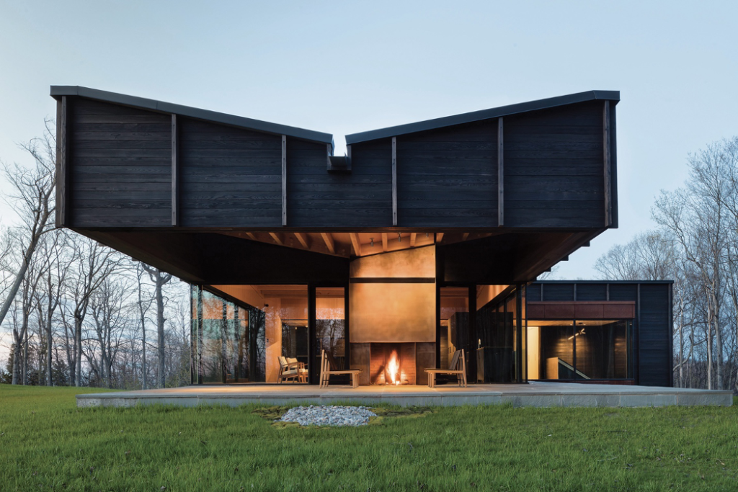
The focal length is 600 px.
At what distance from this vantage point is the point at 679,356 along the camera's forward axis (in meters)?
31.1

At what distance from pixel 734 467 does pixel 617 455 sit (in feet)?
3.65

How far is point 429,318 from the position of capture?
500 inches

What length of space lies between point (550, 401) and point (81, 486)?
7122 mm

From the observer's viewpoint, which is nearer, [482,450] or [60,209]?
[482,450]

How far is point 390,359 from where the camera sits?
13086 mm

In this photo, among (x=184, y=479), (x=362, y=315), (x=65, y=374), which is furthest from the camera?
(x=65, y=374)

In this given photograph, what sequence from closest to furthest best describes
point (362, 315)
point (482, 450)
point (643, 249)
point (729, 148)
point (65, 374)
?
point (482, 450) → point (362, 315) → point (729, 148) → point (65, 374) → point (643, 249)

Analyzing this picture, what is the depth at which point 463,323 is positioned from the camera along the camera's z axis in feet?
48.1

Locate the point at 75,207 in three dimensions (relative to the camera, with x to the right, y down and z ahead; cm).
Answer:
(-455, -60, 923)

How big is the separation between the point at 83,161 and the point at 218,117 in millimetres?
2218

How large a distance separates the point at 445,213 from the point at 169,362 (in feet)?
96.9

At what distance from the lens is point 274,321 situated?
14.4 metres

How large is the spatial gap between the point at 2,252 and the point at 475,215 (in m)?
26.7

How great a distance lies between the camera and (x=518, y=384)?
1413 centimetres

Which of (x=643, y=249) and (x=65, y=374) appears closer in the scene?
(x=65, y=374)

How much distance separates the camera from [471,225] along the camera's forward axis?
9.34 metres

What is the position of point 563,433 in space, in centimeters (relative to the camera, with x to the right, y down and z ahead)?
(246, 237, 752)

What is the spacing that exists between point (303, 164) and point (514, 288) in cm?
757

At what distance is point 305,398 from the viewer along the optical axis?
9719 millimetres

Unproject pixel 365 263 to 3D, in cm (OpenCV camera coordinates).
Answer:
(-9, 38, 1298)

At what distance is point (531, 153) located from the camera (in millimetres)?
9508

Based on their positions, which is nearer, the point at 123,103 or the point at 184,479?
the point at 184,479
